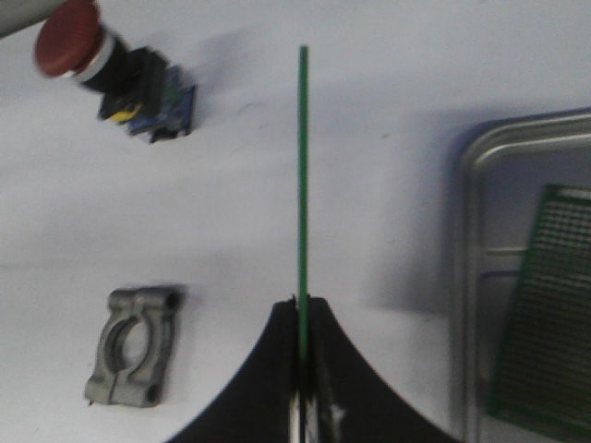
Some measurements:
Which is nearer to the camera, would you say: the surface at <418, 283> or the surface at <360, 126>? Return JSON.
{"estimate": "surface at <418, 283>"}
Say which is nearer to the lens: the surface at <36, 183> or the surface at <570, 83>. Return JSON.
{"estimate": "surface at <570, 83>"}
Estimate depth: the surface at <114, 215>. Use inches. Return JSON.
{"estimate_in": 10.6}
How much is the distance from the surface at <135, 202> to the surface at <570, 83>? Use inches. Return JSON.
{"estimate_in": 8.7}
